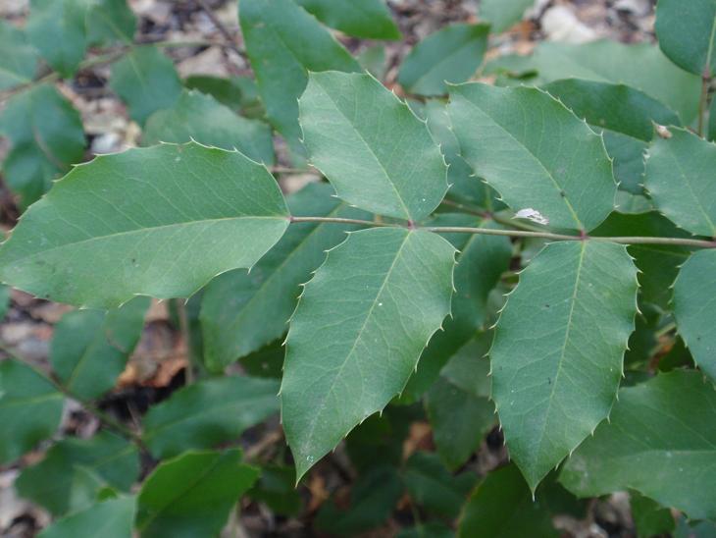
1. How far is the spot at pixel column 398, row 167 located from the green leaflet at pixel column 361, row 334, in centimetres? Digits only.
4.6
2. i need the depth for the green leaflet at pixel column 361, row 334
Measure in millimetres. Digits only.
247
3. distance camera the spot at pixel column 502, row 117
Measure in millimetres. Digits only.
267
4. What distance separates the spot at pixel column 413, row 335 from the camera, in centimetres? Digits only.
24.5
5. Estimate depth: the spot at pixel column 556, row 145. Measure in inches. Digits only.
10.4
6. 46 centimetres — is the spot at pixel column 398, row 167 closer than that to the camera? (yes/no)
Yes.
